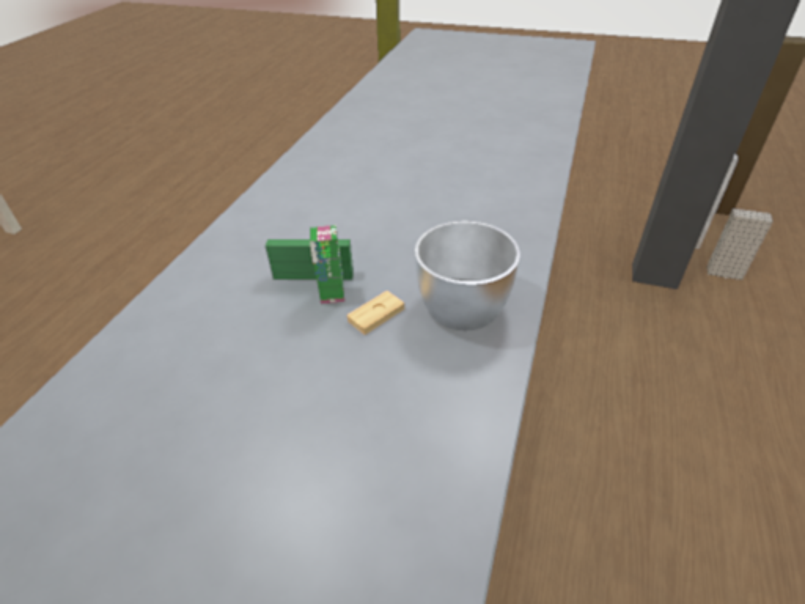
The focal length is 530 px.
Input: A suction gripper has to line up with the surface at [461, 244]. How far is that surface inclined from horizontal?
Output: Roughly 85°
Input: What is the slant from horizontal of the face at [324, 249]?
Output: Roughly 90°
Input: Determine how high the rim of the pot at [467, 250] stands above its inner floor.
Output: Roughly 78 mm
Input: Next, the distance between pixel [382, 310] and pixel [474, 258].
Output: Roughly 135 mm
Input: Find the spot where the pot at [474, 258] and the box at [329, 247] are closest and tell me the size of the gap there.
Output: Roughly 89 mm
